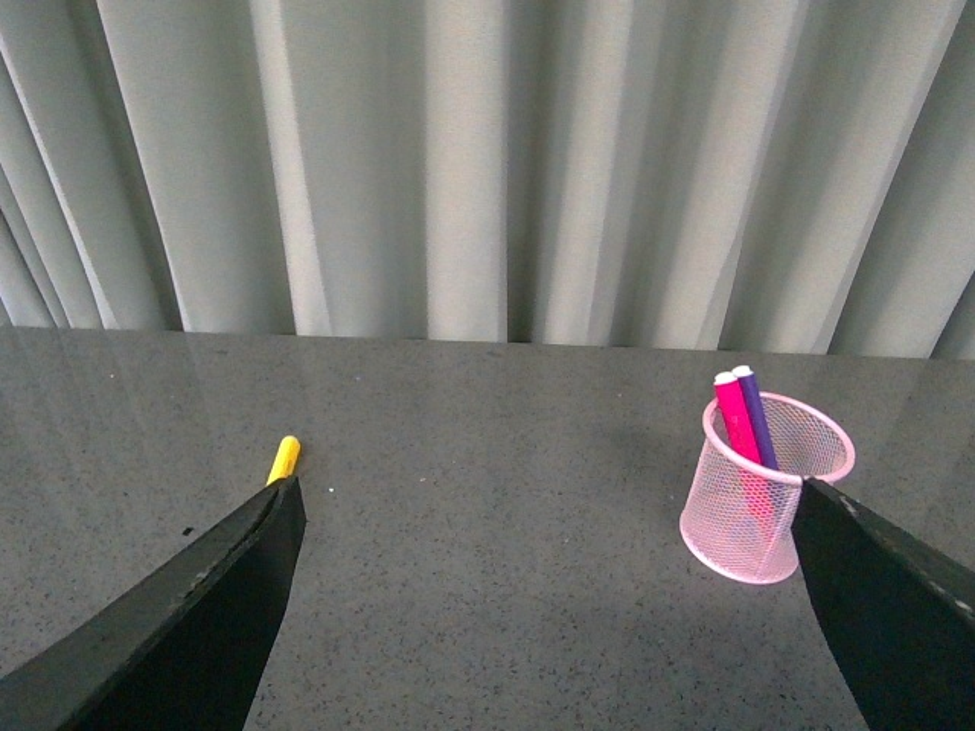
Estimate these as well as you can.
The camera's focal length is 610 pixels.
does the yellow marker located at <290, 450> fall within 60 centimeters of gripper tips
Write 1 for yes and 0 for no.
1
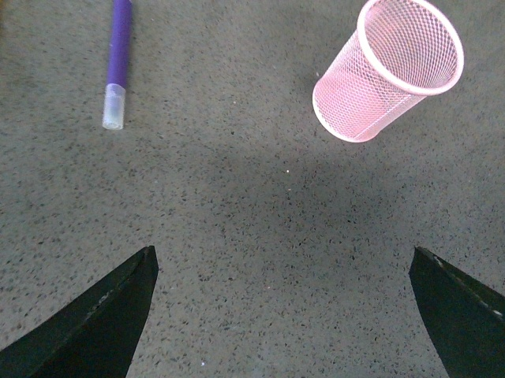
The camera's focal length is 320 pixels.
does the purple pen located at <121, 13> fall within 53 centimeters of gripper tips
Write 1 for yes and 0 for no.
1
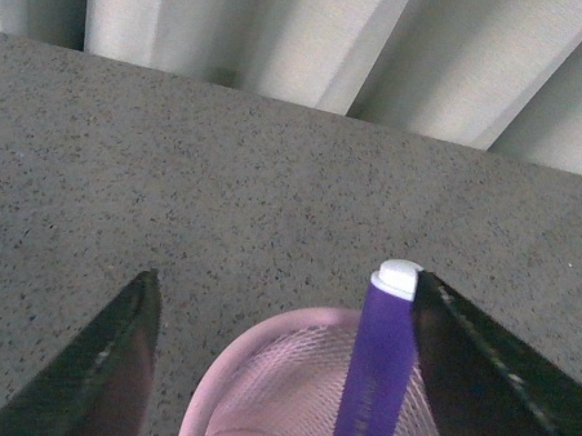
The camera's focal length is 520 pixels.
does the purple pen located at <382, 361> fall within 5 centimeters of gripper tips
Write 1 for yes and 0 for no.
1
